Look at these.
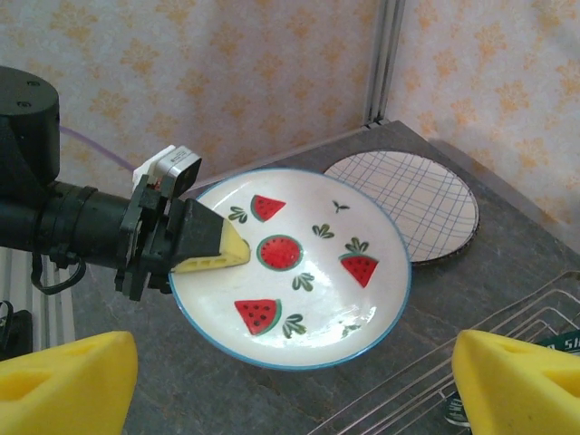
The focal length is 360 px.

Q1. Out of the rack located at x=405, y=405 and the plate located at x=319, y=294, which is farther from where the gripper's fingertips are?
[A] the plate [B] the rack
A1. [B] the rack

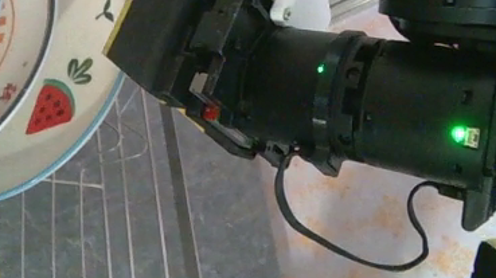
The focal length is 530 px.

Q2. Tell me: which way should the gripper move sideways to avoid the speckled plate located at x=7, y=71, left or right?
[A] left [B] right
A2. [B] right

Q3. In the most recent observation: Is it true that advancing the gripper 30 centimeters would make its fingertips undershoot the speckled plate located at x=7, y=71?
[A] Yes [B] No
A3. [B] No

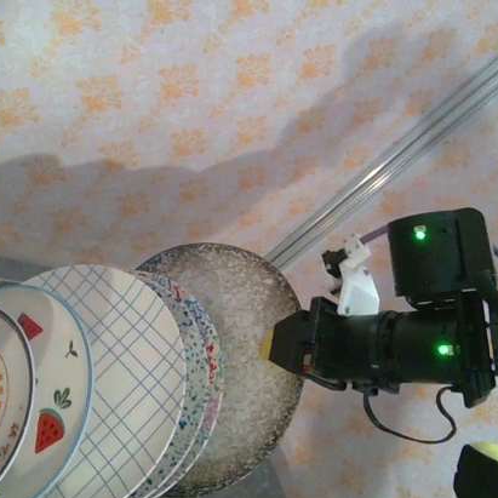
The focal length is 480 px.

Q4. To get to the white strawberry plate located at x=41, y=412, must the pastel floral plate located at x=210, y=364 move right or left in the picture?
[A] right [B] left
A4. [B] left

